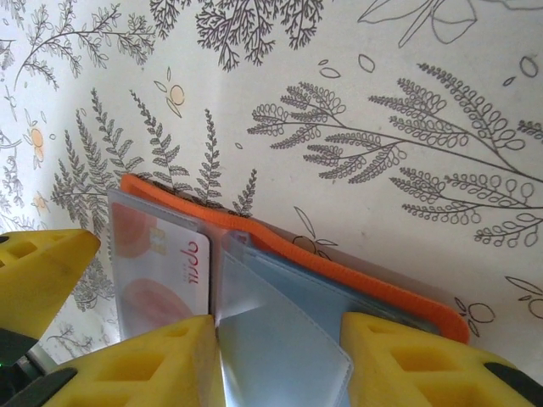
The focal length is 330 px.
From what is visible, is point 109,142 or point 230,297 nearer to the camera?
point 230,297

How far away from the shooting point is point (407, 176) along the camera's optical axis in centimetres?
8.7

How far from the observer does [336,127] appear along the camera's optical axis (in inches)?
3.70

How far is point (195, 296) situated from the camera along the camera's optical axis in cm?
13.3

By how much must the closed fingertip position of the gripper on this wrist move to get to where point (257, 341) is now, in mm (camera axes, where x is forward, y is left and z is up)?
(20, 7, -12)

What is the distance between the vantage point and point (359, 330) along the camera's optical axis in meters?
0.078

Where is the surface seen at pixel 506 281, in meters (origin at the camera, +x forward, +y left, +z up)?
(0.080, -0.057, -0.019)

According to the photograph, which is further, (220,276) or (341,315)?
(220,276)

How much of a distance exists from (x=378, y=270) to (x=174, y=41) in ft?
0.346

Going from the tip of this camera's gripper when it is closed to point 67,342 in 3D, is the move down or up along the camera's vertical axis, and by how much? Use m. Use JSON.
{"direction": "down", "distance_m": 0.071}

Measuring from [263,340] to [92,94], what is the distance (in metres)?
0.134

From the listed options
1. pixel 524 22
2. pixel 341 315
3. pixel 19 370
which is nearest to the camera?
pixel 524 22

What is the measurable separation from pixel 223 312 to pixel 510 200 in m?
0.097

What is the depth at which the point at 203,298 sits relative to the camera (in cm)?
13.0

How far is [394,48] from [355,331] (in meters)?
0.069

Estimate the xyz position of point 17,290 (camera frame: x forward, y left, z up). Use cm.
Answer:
(14.7, 11.5, -3.9)

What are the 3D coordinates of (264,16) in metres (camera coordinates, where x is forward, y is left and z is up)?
(0.098, 0.003, 0.055)

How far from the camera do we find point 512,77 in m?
0.070

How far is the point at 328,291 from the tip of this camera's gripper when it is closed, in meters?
0.018

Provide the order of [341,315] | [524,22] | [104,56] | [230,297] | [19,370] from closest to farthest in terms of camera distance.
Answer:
[524,22]
[341,315]
[230,297]
[104,56]
[19,370]

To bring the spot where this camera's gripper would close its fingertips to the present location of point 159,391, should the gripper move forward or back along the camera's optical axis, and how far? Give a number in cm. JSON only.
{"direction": "back", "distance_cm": 3.7}

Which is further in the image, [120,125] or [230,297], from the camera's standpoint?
[120,125]

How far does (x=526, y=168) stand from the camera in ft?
0.238

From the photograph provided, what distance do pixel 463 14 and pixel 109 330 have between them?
0.232m

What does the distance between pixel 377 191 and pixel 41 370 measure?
1.177 ft

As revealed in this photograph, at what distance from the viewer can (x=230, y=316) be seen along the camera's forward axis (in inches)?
4.78

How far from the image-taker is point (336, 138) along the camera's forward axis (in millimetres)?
95
